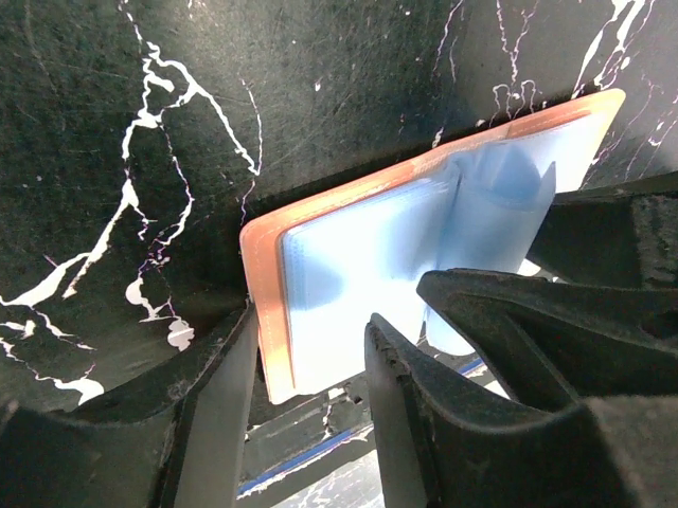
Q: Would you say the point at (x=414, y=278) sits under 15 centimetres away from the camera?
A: No.
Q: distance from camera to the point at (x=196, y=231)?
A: The camera is separated from the point at (x=196, y=231) by 12.1 centimetres.
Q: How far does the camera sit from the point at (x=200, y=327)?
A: From where the picture was taken, the point at (x=200, y=327) is about 14.8 centimetres away.
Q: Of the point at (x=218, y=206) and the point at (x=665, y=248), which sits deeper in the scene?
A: Of the point at (x=218, y=206) and the point at (x=665, y=248), the one farther from the camera is the point at (x=665, y=248).
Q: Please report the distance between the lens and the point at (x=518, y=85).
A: The range from the camera to the point at (x=518, y=85) is 15.4 centimetres.
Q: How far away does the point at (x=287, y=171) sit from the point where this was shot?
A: Seen from the camera, the point at (x=287, y=171) lies at a depth of 12.5 centimetres.
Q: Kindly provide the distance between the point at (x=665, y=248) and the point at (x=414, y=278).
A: From the point at (x=665, y=248) to the point at (x=414, y=278) it is 8.1 centimetres.
